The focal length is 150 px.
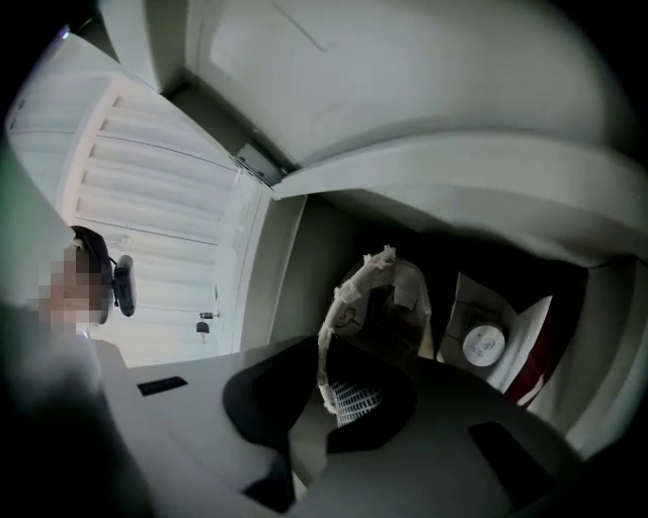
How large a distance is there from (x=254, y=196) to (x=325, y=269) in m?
0.105

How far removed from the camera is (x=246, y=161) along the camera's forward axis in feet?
0.238

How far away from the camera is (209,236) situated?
121.7cm

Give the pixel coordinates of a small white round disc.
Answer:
[485, 345]

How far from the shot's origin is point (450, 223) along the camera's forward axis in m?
0.091

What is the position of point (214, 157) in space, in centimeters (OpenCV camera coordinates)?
(-99.8, -92.5, 104.2)

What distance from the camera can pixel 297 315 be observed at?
141 mm

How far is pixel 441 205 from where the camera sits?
7.6 cm

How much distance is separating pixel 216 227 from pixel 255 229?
4.950ft

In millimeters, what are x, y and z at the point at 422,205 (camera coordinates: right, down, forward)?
(64, -36, 89)

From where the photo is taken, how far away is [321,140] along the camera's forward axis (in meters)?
0.052

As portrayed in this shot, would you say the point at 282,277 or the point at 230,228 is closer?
the point at 282,277

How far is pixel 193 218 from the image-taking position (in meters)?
1.089

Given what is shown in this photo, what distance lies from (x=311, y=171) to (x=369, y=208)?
0.331 feet

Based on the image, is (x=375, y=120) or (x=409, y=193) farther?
(x=409, y=193)

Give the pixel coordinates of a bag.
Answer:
(376, 310)

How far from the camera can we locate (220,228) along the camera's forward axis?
1.264 m

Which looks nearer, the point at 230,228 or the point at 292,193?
the point at 292,193

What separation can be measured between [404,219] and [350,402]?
0.148m
